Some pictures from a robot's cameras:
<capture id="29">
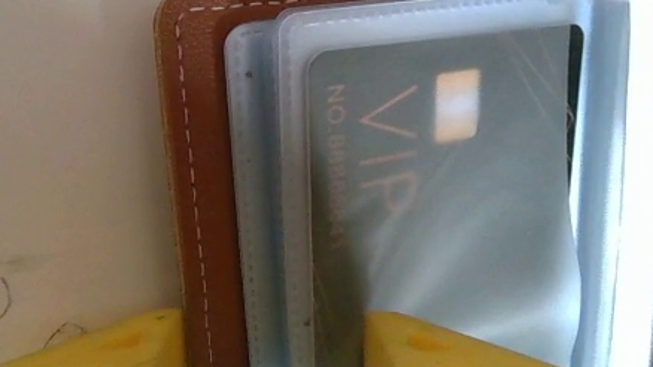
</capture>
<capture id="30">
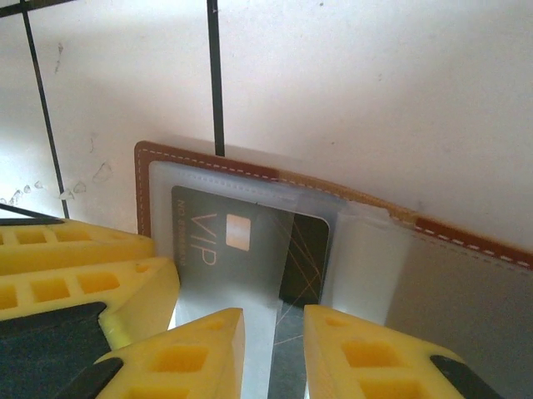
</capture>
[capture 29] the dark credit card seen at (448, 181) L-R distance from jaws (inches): right 1
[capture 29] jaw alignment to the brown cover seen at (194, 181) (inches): left 0; up 1
